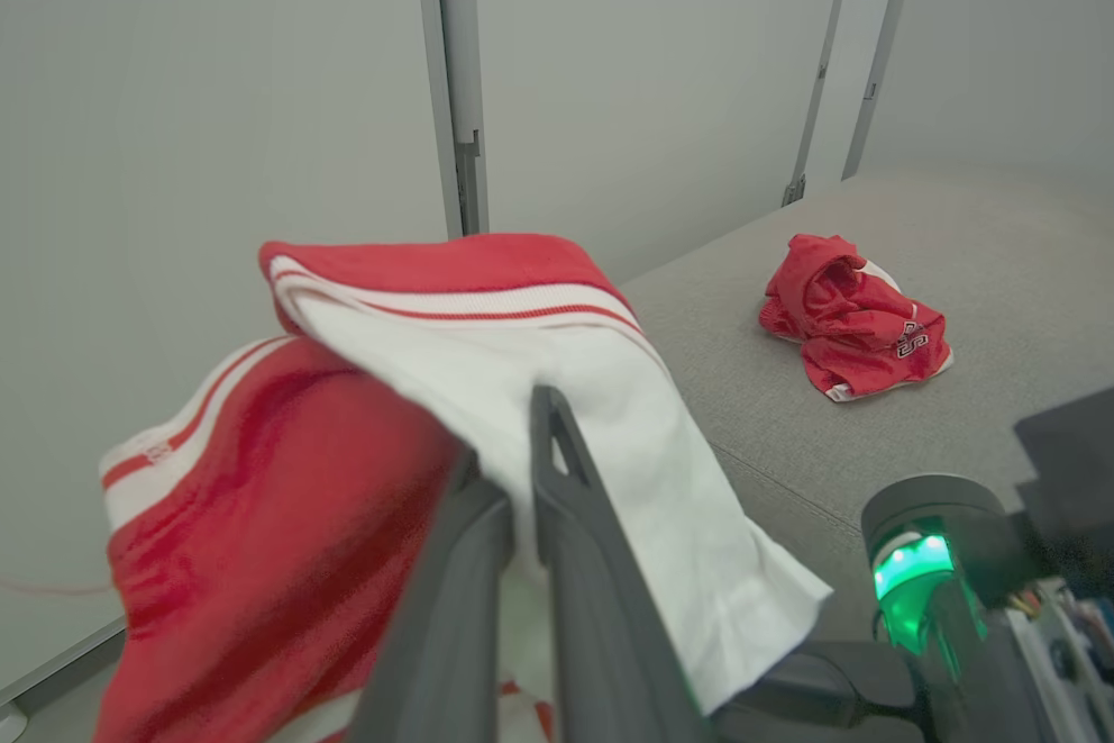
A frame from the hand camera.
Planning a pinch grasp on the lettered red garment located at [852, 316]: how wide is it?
About 0.150 m.
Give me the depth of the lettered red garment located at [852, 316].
About 0.464 m.
